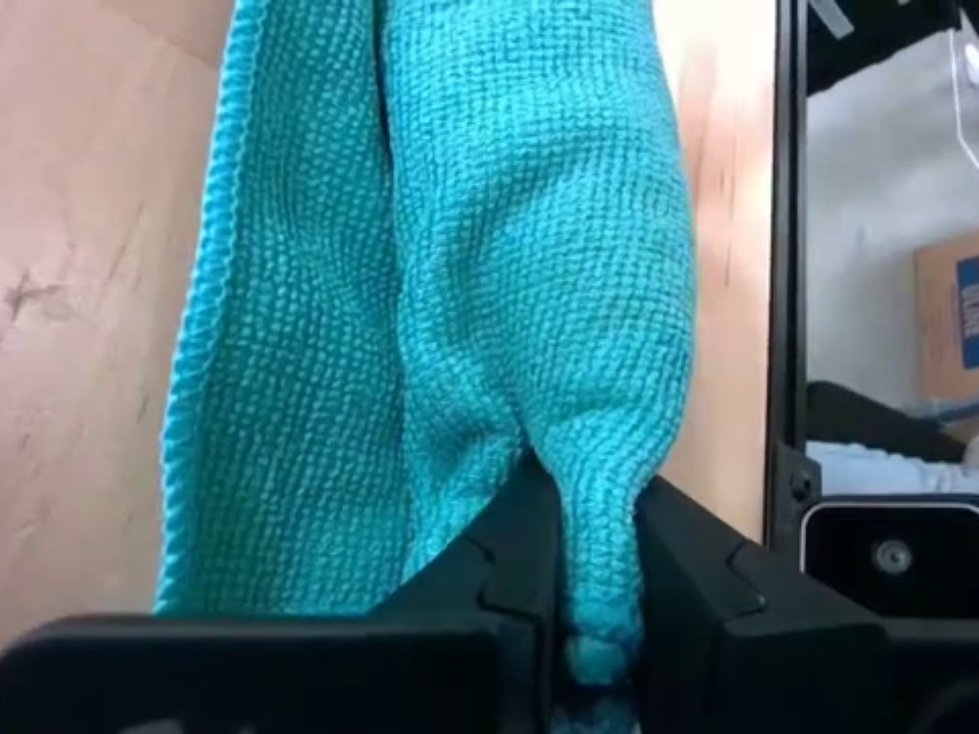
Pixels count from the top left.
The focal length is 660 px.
What's the approach-axis offset to the teal microfiber towel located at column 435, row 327 from the fingertips? I need it in millimetres. No need to be exact.
Answer:
8 mm
Find the left/right offset of the teal microfiber towel relative to the tips of the gripper. I need it in millimetres. No need to be exact.
Answer:
26 mm left
Homework: given the wrist camera view, must the robot's hand move up or down to point directly at the teal microfiber towel?
Answer:
Up
